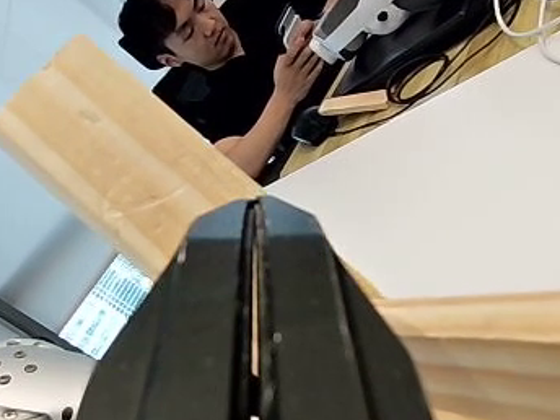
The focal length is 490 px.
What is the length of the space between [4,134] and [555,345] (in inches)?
4.95

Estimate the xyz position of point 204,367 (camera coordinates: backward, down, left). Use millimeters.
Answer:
(-63, 20, 10)

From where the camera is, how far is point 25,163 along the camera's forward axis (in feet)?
0.414

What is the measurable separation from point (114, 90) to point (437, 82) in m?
0.448

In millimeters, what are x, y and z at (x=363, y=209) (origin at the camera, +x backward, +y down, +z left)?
(-455, -1, -76)

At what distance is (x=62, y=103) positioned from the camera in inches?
4.97

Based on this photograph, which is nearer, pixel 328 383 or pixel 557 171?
pixel 328 383

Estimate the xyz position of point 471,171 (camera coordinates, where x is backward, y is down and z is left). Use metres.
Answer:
(-0.362, -0.028, -0.137)

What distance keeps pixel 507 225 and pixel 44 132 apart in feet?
0.870

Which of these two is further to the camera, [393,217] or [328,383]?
[393,217]

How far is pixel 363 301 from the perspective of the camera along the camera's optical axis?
7.4 centimetres

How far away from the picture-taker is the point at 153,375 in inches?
2.43

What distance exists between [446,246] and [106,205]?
26.1cm

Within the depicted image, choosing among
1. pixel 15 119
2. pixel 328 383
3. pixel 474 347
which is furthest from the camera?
pixel 15 119

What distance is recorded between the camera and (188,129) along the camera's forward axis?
0.135 m

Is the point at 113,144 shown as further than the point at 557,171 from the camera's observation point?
No

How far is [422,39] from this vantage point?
56.7 cm

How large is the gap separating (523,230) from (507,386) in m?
0.226

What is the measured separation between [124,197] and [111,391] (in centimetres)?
7.2

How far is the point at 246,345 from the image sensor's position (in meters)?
0.066

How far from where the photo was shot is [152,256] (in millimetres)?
123

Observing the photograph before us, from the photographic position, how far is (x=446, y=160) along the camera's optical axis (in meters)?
0.396

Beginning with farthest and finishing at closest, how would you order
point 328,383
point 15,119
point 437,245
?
1. point 437,245
2. point 15,119
3. point 328,383
